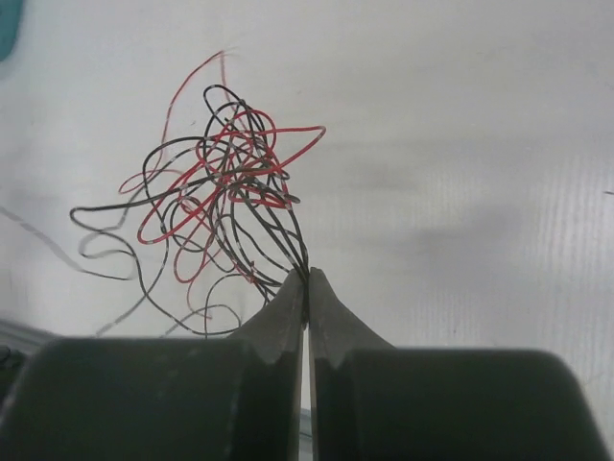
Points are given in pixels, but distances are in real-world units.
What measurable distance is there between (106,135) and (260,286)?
252 mm

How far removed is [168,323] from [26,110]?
34.4cm

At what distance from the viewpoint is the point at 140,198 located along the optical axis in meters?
0.40

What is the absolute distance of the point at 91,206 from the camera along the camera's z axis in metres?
0.43

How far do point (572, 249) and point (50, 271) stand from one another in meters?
0.56

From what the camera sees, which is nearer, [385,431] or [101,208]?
[385,431]

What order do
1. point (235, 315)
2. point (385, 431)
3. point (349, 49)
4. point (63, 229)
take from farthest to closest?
point (63, 229) → point (235, 315) → point (349, 49) → point (385, 431)

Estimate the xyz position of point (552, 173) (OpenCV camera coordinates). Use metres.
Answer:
(0.154, -0.037, 0.238)

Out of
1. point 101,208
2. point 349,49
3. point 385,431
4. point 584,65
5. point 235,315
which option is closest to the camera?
point 385,431

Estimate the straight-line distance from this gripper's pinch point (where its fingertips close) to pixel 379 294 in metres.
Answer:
0.15

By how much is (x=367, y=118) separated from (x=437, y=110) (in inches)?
2.02

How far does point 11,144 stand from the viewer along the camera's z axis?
496 mm

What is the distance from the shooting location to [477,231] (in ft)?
0.85

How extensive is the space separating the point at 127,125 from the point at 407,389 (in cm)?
44.0

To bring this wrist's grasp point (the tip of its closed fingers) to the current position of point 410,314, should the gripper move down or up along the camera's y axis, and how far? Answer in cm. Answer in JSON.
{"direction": "down", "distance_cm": 4.4}

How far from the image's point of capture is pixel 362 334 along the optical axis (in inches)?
3.23

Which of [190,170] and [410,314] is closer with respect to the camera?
[410,314]

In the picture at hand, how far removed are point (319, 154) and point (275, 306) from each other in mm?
222

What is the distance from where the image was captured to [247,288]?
1.122ft

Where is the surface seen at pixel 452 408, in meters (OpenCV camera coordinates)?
(0.011, 0.014, 0.030)

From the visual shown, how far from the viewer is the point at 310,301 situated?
105mm

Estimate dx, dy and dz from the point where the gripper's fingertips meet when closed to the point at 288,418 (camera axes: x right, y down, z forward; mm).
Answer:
(-2, 12, -90)

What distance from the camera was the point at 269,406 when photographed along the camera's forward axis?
4.9 cm

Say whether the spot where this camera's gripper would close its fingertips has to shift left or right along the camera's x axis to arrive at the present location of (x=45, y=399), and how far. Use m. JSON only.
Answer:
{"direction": "left", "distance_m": 0.020}

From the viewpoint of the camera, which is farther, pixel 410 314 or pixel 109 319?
pixel 109 319

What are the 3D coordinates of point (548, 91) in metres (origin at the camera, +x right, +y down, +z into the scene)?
(0.150, -0.089, 0.236)

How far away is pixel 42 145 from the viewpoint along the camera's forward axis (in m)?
0.47
